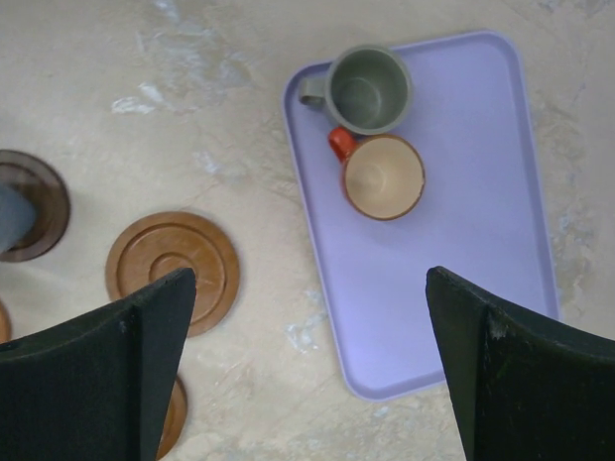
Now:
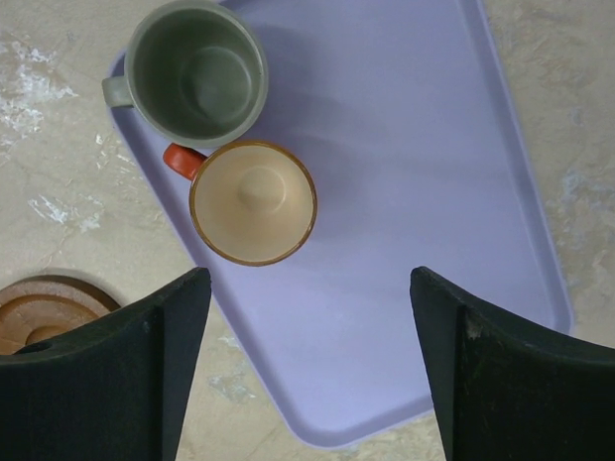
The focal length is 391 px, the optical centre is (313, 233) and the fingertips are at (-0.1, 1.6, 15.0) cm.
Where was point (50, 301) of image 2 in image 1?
[183, 232]
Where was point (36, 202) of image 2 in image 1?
[198, 155]
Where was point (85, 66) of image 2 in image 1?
[267, 71]
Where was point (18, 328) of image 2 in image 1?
[150, 250]
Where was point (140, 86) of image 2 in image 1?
[331, 86]
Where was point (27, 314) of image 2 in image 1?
[160, 240]
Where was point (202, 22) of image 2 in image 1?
[373, 61]
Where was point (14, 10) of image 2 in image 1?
[232, 26]
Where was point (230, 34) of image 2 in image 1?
[386, 73]
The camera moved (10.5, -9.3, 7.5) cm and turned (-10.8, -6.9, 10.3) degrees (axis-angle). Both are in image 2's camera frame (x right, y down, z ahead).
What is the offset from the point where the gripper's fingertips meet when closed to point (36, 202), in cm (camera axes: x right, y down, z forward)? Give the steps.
Same point in image 1: (198, 155)
Lens distortion: small
With the camera's turn undone = (198, 155) rotated by (10.8, 6.9, -10.3) degrees = (224, 97)
Disparity in x = 224 − 36 = 188 px
Pixels from centre = 224 − 313 = -89 px
Depth = (focal length × move right − pixels from centre × move ahead) ÷ disparity = (391 × 10.5 − (-89) × 7.5) ÷ 188 = (4105.5 − (-667.5)) ÷ 188 = 4773 ÷ 188 = 25.4 cm
Right of the camera ≈ -18.3 cm
Down from the camera ≈ -2.0 cm
Offset = (right, down, depth) − fingertips = (-18.3, -2.0, 25.4) − (-0.1, 1.6, 15.0) = (-18.2, -3.6, 10.4) cm
Would closing now pinch that exact spot? no
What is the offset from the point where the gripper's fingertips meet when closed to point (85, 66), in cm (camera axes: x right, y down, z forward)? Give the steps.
Same point in image 1: (267, 71)
Lens distortion: small
With the camera's turn undone = (267, 71) rotated by (10.8, 6.9, -10.3) degrees = (274, -13)
Disparity in x = 274 − 85 = 189 px
Pixels from centre = 274 − 313 = -39 px
Depth = (focal length × move right − pixels from centre × move ahead) ÷ disparity = (391 × 10.5 − (-39) × 7.5) ÷ 189 = (4105.5 − (-292.5)) ÷ 189 = 4398 ÷ 189 = 23.3 cm
Right of the camera ≈ -13.8 cm
Down from the camera ≈ -10.1 cm
Offset = (right, down, depth) − fingertips = (-13.8, -10.1, 23.3) − (-0.1, 1.6, 15.0) = (-13.7, -11.7, 8.3) cm
Would closing now pinch that exact spot? no
